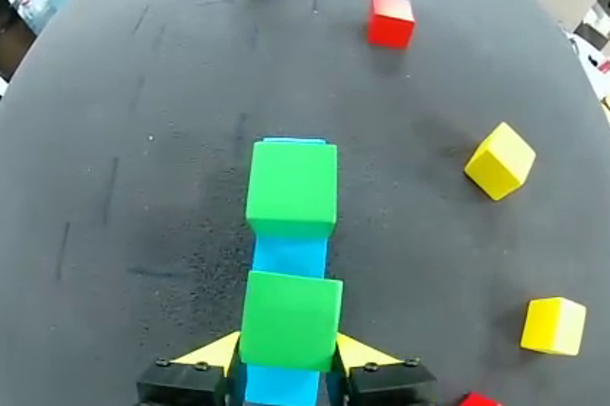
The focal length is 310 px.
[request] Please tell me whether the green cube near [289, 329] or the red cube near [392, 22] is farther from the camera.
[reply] the red cube
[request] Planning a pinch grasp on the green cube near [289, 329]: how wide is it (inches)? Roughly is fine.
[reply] 1 inch
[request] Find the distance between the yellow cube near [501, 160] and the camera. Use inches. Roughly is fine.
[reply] 5 inches
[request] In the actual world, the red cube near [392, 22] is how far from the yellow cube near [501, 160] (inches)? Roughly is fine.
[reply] 5 inches
